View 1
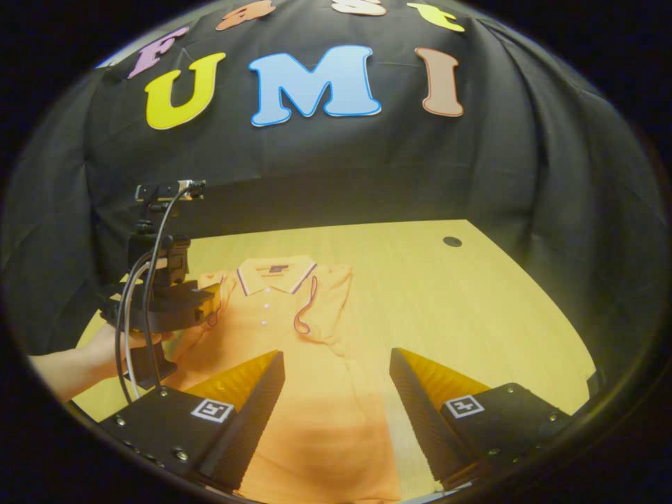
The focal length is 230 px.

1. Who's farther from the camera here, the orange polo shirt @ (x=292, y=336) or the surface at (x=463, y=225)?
The surface at (x=463, y=225)
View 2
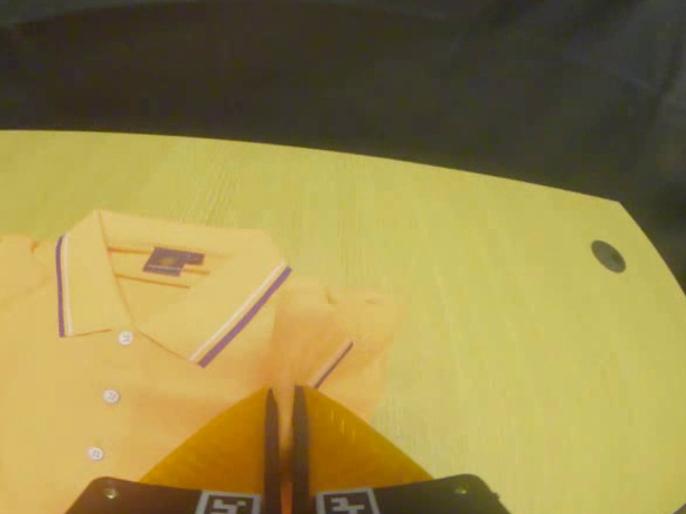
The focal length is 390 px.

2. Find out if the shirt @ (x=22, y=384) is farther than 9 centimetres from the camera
Yes
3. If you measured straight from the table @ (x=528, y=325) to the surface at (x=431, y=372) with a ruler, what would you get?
Around 10.4 centimetres
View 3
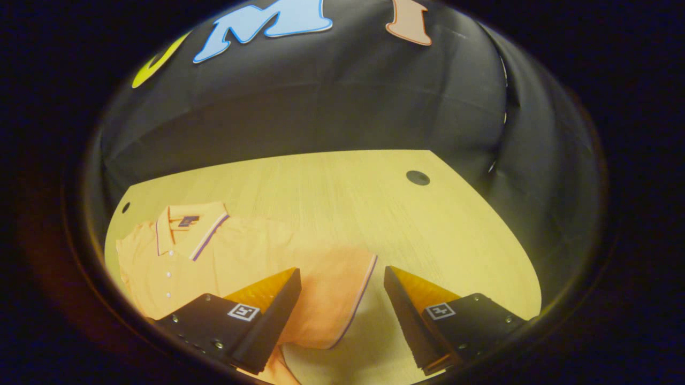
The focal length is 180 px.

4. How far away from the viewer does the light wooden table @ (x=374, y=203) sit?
Around 26.6 centimetres
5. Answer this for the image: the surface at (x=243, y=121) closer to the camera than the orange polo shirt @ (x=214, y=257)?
No
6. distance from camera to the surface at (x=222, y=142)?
Around 32.8 centimetres
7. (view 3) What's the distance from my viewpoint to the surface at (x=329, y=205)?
Around 25.9 centimetres
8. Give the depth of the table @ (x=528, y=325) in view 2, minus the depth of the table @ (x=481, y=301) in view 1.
-8.5 centimetres
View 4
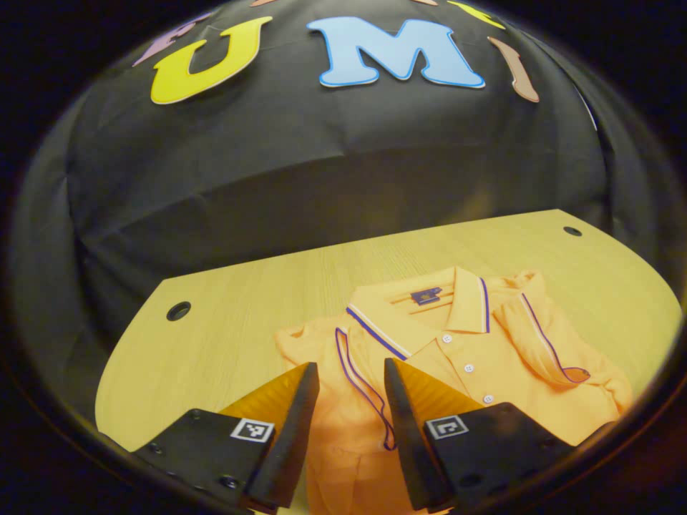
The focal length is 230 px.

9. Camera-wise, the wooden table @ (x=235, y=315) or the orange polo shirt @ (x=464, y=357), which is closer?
The orange polo shirt
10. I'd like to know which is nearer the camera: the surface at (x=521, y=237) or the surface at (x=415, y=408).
The surface at (x=415, y=408)
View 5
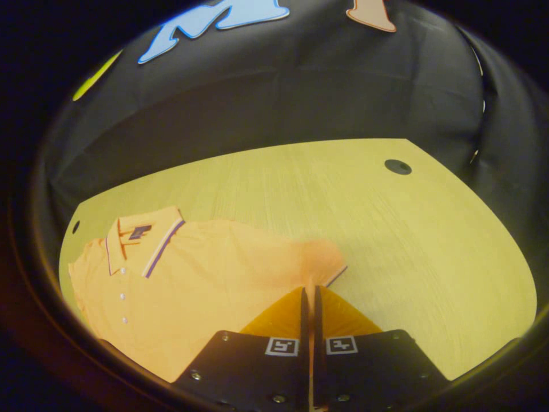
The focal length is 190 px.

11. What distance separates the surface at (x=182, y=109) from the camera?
Around 30.4 centimetres
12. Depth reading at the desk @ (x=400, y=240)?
Around 16.4 centimetres
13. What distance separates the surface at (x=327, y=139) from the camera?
Around 39.3 centimetres
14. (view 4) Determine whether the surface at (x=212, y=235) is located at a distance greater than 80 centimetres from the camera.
No
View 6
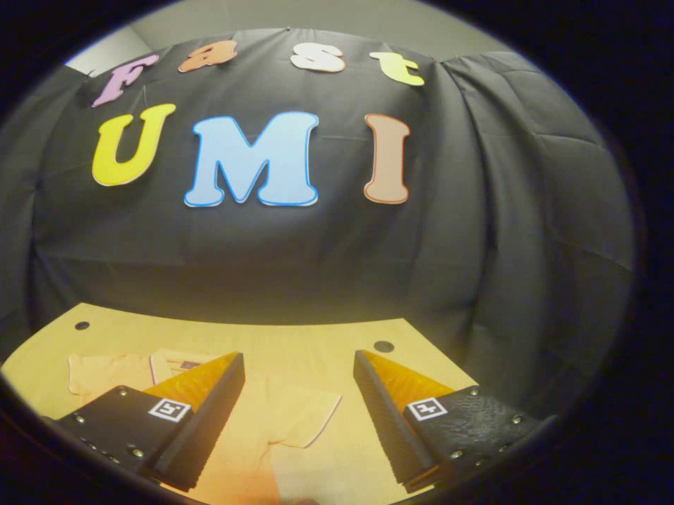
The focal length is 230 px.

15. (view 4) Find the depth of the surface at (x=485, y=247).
Around 35.6 centimetres
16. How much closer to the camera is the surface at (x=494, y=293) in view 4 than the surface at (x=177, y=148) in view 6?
20.6 centimetres
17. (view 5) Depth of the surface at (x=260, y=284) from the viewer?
Around 15.8 centimetres
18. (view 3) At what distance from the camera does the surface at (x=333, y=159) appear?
Around 37.0 centimetres
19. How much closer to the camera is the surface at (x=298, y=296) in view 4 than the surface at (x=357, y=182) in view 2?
5.4 centimetres
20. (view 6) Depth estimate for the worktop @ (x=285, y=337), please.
Around 51.1 centimetres
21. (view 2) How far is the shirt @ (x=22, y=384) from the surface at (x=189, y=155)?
Around 30.2 centimetres
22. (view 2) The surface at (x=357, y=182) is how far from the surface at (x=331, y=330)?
Around 20.2 centimetres
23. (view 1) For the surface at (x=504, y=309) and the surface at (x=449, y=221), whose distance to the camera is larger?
The surface at (x=449, y=221)
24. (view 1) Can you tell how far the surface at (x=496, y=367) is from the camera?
Around 23.2 centimetres
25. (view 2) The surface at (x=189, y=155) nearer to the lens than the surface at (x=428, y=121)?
Yes
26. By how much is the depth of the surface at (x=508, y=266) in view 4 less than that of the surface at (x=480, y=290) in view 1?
9.0 centimetres
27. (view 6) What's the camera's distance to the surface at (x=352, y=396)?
Around 33.4 centimetres
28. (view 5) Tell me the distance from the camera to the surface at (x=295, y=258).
Around 17.2 centimetres
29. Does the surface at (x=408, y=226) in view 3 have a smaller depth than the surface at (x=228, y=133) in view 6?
Yes
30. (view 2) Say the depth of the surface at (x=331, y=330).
Around 23.2 centimetres
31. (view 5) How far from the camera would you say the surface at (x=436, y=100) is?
Around 25.7 centimetres
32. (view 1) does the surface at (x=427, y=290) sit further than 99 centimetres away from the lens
No
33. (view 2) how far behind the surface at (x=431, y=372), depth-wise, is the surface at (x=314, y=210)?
Around 10.0 centimetres
